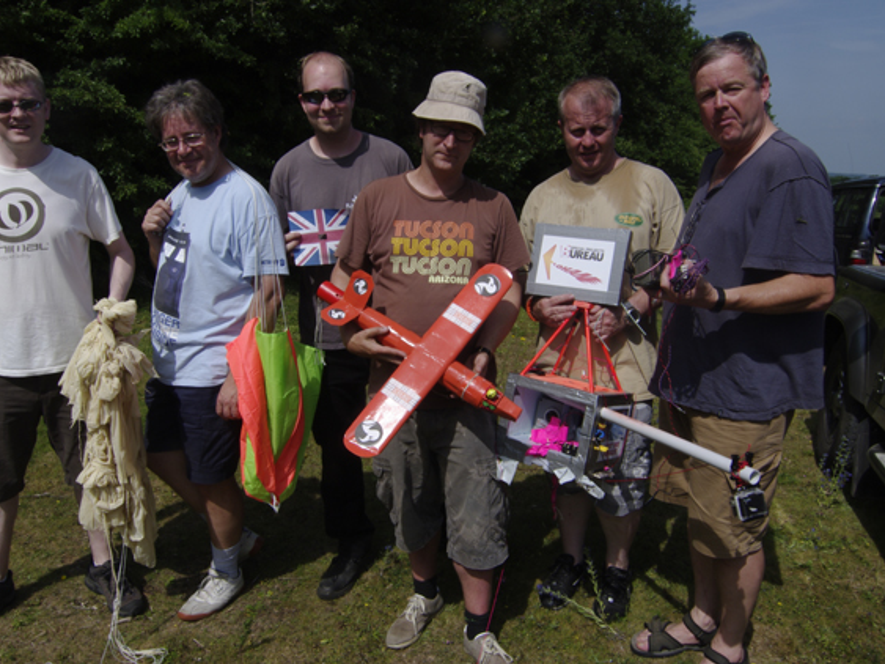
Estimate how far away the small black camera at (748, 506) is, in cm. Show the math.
Edges: (745, 485), (745, 522)
True span ≈ 10.5 cm
Apparent span = 522 - 485 = 37 px
Focal length ≈ 660 px
Depth = focal length * true span / apparent span = 660 * 10.5 / 37 = 187.3 cm
